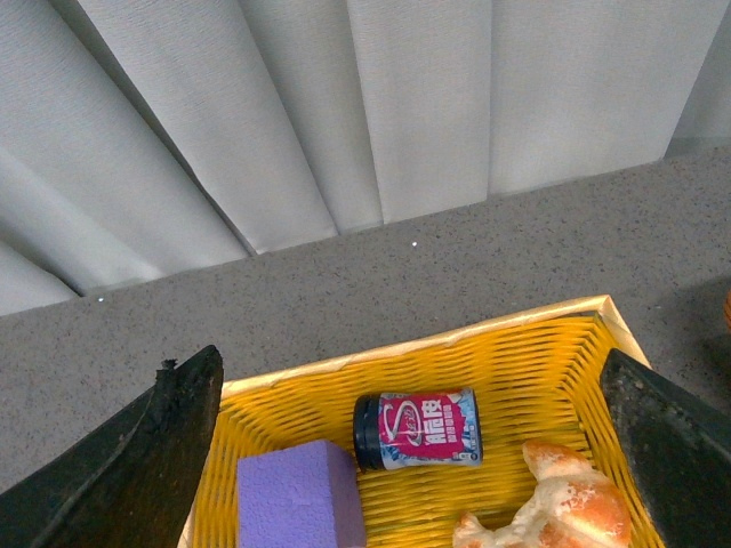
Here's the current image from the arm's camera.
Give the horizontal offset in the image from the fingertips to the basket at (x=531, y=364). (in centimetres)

right 10

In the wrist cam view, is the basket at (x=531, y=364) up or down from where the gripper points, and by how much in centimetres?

down 14

